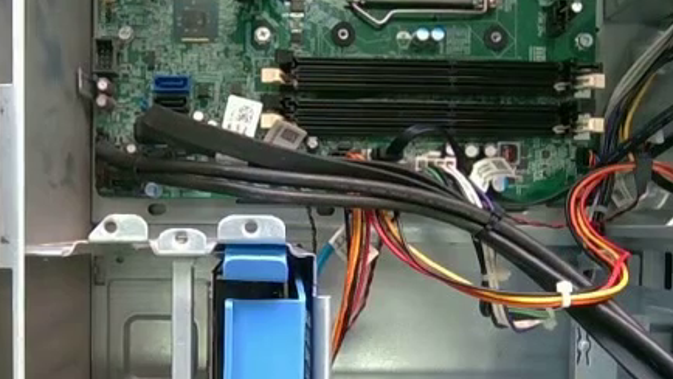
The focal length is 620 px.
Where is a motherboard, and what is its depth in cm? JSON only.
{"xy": [327, 10], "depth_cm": 29.6}
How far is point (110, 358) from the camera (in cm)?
31.1
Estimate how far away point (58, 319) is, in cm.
25.4
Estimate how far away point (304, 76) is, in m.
0.291
